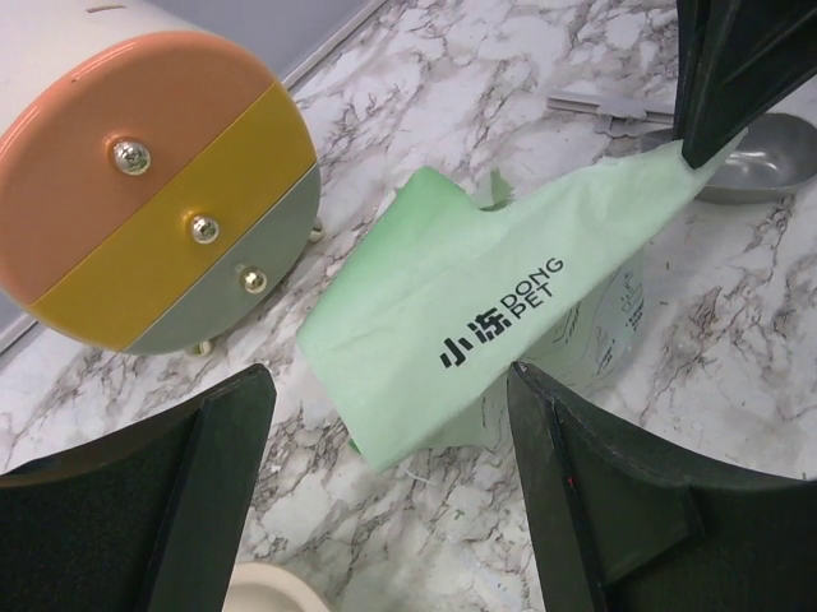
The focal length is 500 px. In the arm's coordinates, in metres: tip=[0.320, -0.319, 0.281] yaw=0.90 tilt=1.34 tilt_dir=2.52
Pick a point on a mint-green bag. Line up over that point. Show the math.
Mint-green bag: at (452, 286)
Going straight down, the gripper lands at: (425, 430)
Error right in the image ~ 0.015 m
Error up in the image ~ 0.063 m
Image right, in the arm's axes = (cos(yaw), sin(yaw)) = (cos(0.90), sin(0.90)) = (0.622, 0.783)
Image up, in the arm's axes = (-sin(yaw), cos(yaw)) = (-0.783, 0.622)
Move = error right * image right + error up * image up = 0.015 * (0.622, 0.783) + 0.063 * (-0.783, 0.622) = (-0.040, 0.051) m
Target = tip + move = (0.320, -0.319) + (-0.040, 0.051) = (0.280, -0.268) m
Distance to move = sqrt((-0.040)**2 + 0.051**2) = 0.065 m
Lined up before the move (within 0.02 m)? 0.065 >= 0.02, so no
